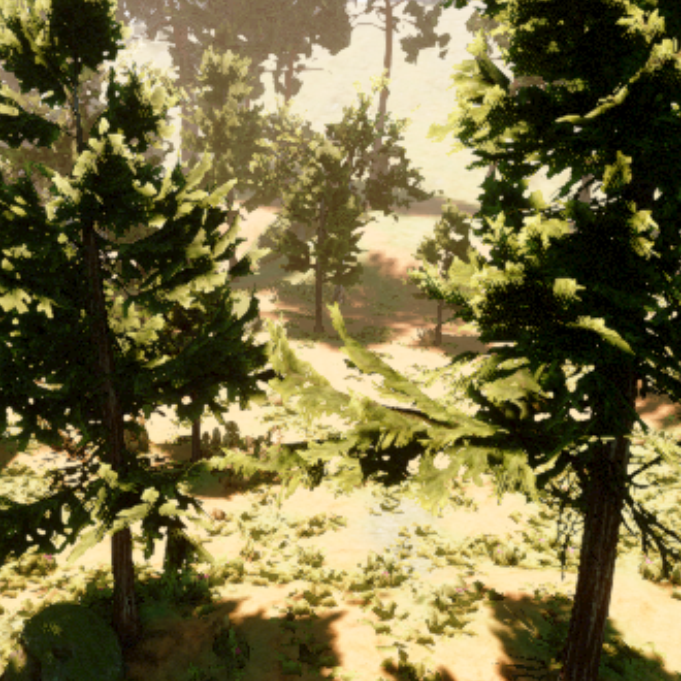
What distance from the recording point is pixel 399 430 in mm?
6480

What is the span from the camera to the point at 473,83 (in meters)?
7.48

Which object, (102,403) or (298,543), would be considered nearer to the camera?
(102,403)

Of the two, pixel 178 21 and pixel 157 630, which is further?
pixel 178 21

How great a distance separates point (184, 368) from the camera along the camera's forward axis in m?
8.16

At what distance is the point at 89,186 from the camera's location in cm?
679

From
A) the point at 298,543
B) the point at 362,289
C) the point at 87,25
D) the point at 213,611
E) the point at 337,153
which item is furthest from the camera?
the point at 362,289

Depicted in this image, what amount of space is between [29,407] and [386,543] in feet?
26.4

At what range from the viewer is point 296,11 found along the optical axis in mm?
57716

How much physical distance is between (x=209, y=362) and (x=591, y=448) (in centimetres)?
450

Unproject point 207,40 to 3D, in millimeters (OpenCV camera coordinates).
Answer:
(-11679, -26090, 56256)

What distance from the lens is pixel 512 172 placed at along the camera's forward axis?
18.6 feet

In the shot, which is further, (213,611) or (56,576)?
(56,576)

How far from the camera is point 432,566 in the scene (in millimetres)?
12570

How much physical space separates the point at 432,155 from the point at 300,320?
39966 mm

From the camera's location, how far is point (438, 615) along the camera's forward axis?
9999 millimetres

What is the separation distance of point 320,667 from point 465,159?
6256cm

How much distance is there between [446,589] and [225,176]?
31902 millimetres

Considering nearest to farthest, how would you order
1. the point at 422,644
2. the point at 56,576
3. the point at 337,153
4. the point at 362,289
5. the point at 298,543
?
the point at 422,644, the point at 56,576, the point at 298,543, the point at 337,153, the point at 362,289

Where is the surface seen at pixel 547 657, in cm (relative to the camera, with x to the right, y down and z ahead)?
(282, 435, 935)

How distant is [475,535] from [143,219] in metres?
9.46

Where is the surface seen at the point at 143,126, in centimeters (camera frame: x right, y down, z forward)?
(-246, -265, 799)

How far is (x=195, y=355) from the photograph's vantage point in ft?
27.3
